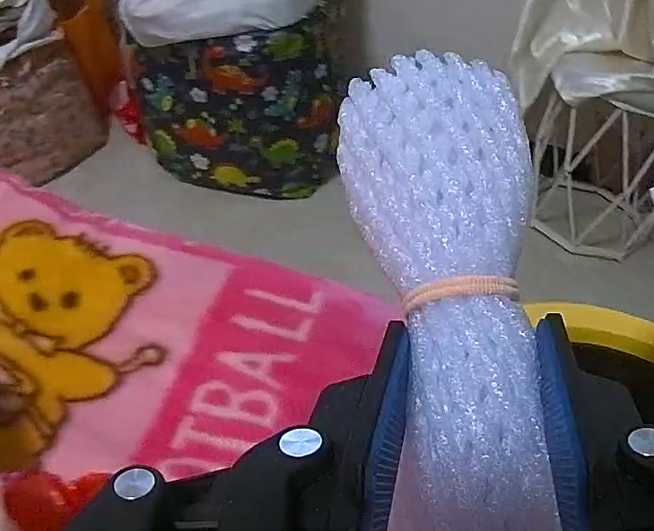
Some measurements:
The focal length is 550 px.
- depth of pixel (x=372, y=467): 8 centimetres
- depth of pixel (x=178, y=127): 122 centimetres
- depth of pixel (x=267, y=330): 37 centimetres
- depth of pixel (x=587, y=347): 35 centimetres
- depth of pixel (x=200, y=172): 129 centimetres
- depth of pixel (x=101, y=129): 149 centimetres
